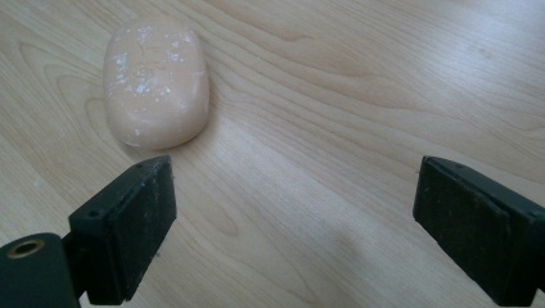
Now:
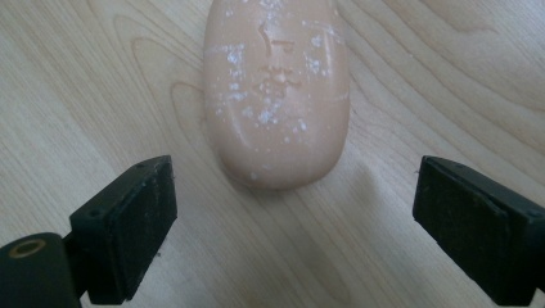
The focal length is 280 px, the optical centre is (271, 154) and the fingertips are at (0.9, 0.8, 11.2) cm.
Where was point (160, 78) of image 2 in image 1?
[77, 98]
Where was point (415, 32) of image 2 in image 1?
[259, 45]
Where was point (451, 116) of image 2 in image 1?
[293, 87]
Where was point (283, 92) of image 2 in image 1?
[153, 73]
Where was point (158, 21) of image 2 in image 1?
[78, 64]
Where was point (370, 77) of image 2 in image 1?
[232, 74]
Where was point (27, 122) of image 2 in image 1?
out of view
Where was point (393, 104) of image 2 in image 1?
[251, 87]
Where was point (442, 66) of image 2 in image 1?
[281, 60]
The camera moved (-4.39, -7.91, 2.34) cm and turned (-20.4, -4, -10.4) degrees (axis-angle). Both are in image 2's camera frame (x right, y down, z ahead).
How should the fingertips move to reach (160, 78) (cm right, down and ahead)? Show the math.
In image 1: (77, 98)
Lens distortion: small
Without the rotation = (77, 98) rotated by (20.4, 4, 10.4) degrees = (99, -52)
Disparity in y = -52 - 78 = -130 px
Pixels from centre = -52 - 154 = -206 px
Depth = (focal length * move down - pixels from centre * move ahead) / disparity = (280 * (-7.91) - (-206) * 2.34) / (-130) = (-2214.8 - (-482.04)) / (-130) = -1732.76 / (-130) = 13.3 cm
Right of the camera = (x - centre x) * depth / focal length = (160 - 271) * 13.3 / 280 = -5.3 cm
Down from the camera = (y - centre y) * depth / focal length = (78 - 154) * 13.3 / 280 = -3.6 cm
Offset = (right, down, depth) - fingertips = (-5.3, -3.6, 13.3) - (0.9, 0.8, 11.2) = (-6.2, -4.4, 2.1) cm
Between the fingers? no
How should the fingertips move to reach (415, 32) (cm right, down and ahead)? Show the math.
In image 1: (259, 45)
Lens distortion: small
Without the rotation = (259, 45) rotated by (20.4, 4, 10.4) degrees = (314, -94)
Disparity in y = -94 - 32 = -126 px
Pixels from centre = -94 - 154 = -248 px
Depth = (focal length * move down - pixels from centre * move ahead) / disparity = (280 * (-7.91) - (-248) * 2.34) / (-126) = (-2214.8 - (-580.32)) / (-126) = -1634.48 / (-126) = 13.0 cm
Right of the camera = (x - centre x) * depth / focal length = (415 - 271) * 13.0 / 280 = 6.7 cm
Down from the camera = (y - centre y) * depth / focal length = (32 - 154) * 13.0 / 280 = -5.7 cm
Offset = (right, down, depth) - fingertips = (6.7, -5.7, 13.0) - (0.9, 0.8, 11.2) = (5.8, -6.5, 1.8) cm
Between the fingers? no
